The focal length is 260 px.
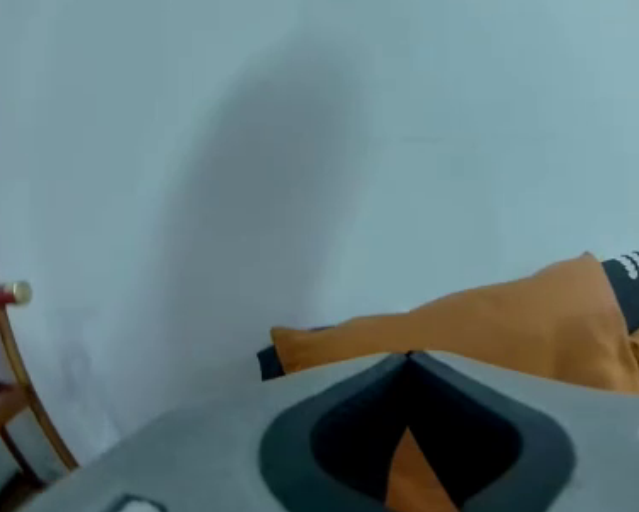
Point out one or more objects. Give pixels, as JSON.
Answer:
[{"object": "big cushion", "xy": [495, 318]}]

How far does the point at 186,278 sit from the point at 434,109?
0.473 metres

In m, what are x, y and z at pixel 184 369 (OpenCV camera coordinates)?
(-0.232, 0.187, 0.423)

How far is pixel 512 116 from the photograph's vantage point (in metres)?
0.338

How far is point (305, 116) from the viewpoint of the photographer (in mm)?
363

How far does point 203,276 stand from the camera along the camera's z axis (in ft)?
1.316

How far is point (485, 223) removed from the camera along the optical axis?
37.1 cm

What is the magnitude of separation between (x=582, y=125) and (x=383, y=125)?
0.479m

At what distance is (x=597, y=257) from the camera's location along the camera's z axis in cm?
36.3

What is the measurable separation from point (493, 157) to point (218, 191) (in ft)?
1.491

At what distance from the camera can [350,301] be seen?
1.302 ft

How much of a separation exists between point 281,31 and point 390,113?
0.228 metres

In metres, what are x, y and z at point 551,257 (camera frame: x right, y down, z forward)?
(0.451, 0.014, 0.370)

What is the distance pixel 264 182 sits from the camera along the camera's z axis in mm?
379

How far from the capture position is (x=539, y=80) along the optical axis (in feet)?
1.045
